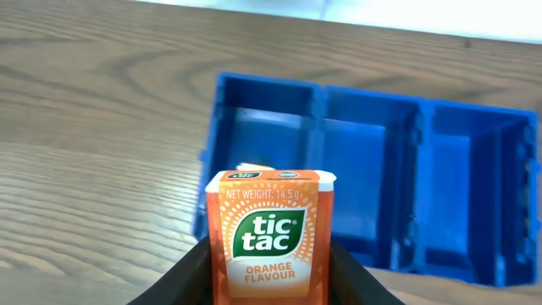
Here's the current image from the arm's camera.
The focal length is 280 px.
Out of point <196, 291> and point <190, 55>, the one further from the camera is point <190, 55>.
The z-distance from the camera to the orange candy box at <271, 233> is 8.2 centimetres.
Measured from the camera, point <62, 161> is 33.6 centimetres away.
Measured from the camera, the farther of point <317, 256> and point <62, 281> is point <62, 281>.
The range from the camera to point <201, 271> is 7.7 centimetres.
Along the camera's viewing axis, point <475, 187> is 30.3 centimetres out.
